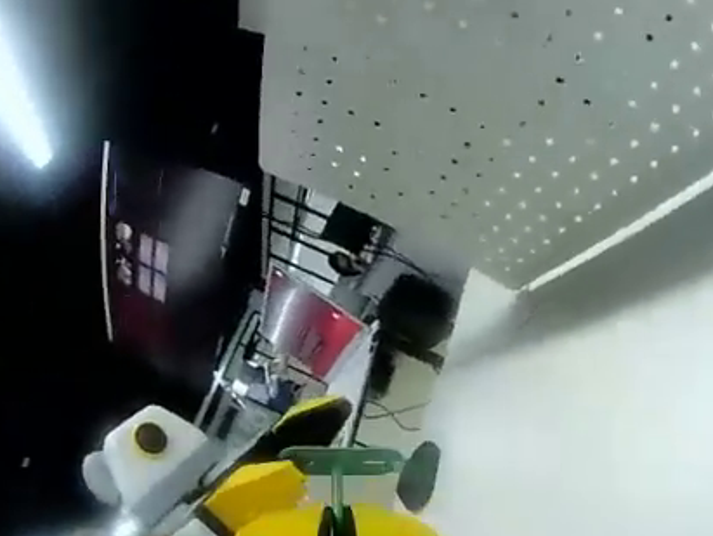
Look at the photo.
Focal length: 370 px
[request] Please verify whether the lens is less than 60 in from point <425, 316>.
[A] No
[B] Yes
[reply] A
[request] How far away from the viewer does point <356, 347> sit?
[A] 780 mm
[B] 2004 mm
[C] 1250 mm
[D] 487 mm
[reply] A
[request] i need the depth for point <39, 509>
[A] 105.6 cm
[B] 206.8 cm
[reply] B
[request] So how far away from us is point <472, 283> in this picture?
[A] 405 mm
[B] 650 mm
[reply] B
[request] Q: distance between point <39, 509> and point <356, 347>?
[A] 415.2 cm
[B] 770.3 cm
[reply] A
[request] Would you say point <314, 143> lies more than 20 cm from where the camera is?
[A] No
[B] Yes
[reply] B
